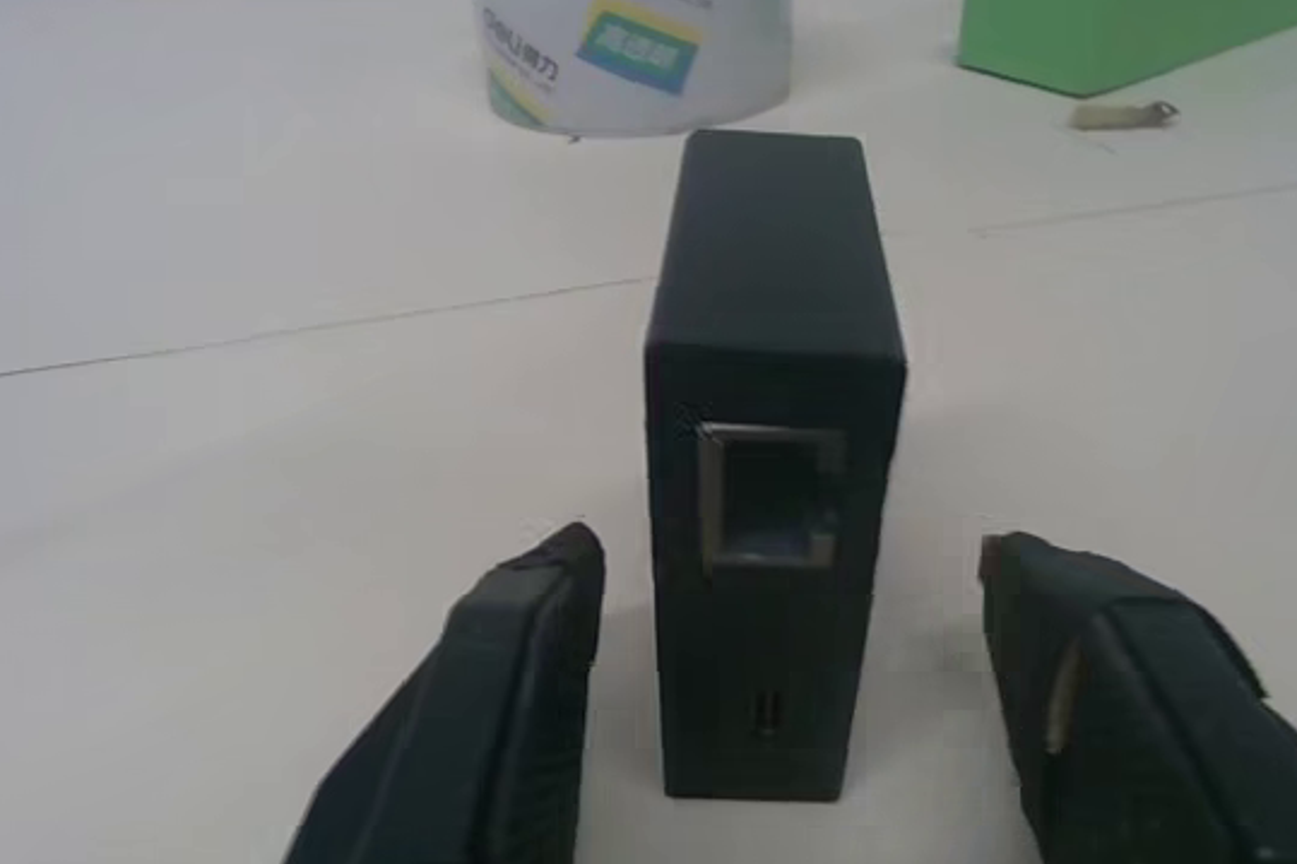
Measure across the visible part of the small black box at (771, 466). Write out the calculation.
Actual size ≈ 2.0 cm
Opposite edges: (650, 466), (889, 466)
Size in the image = 889 - 650 = 239 px
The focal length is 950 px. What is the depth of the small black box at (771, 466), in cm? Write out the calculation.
Depth = focal length * actual size / size in the image = 950 * 2.0 / 239 = 7.9 cm
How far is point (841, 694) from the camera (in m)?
0.10
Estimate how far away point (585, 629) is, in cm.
9.3
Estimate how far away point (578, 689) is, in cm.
9.1
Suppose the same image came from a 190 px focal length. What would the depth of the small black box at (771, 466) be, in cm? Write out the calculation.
Depth = focal length * actual size / size in the image = 190 * 2.0 / 239 = 1.6 cm
